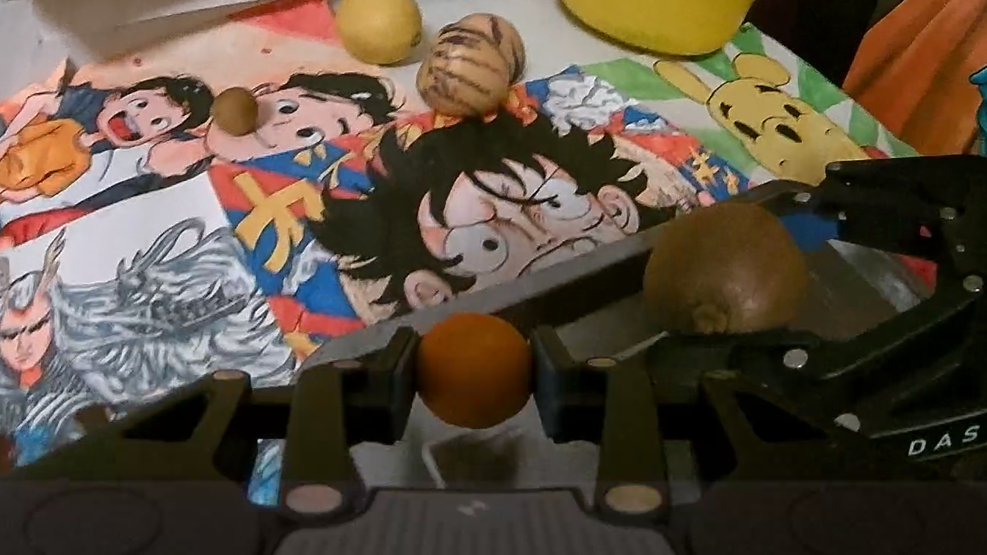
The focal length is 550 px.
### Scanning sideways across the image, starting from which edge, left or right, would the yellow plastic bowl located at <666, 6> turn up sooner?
right

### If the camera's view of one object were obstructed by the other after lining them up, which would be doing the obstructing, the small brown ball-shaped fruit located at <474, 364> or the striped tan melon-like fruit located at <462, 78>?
the small brown ball-shaped fruit

